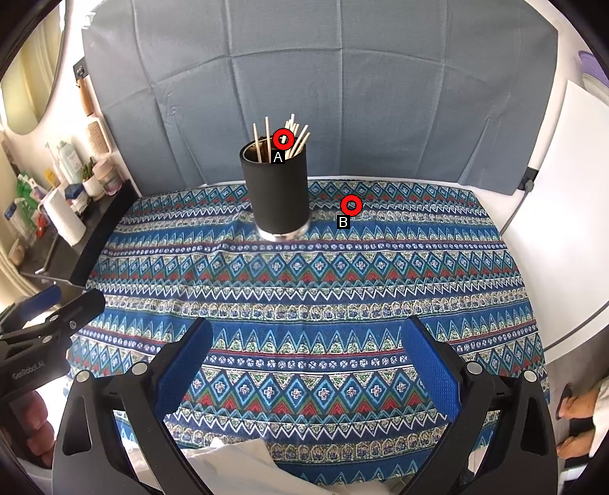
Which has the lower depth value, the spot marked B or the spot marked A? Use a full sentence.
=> In the depth comparison of the spot marked B and the spot marked A, the closer one is the spot marked A.
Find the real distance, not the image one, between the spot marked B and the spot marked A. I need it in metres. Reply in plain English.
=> Straight-line distance, the spot marked B to the spot marked A: 0.205 m.
